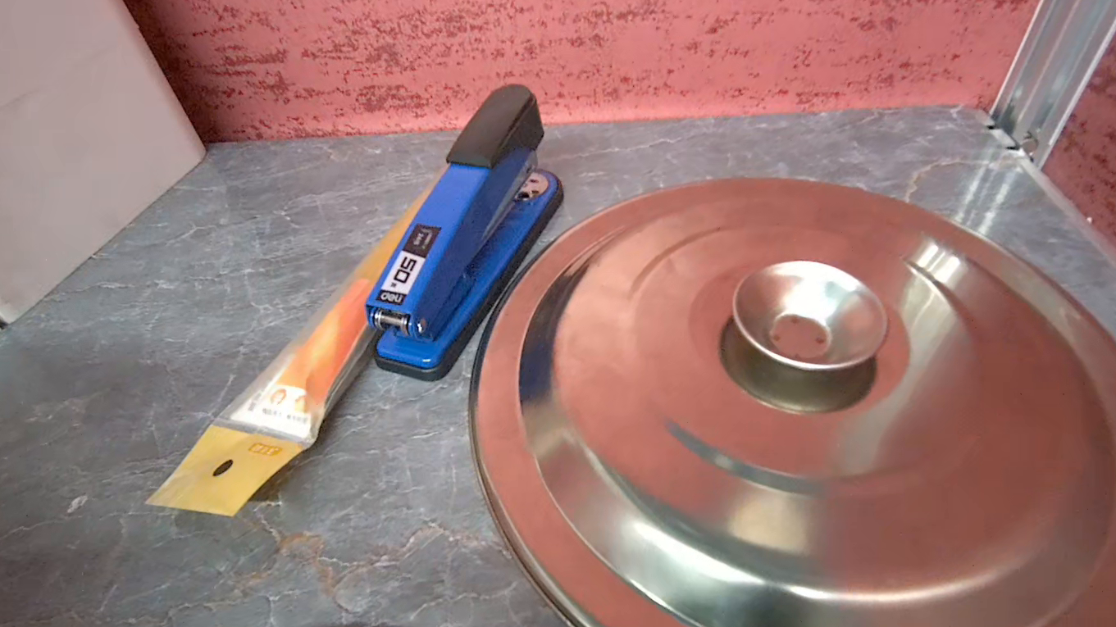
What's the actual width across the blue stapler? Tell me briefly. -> roughly 0.055 m
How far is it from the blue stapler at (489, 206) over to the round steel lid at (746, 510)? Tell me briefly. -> I'd say 0.172 m.
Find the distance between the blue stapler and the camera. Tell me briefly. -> 0.263 m, roughly.
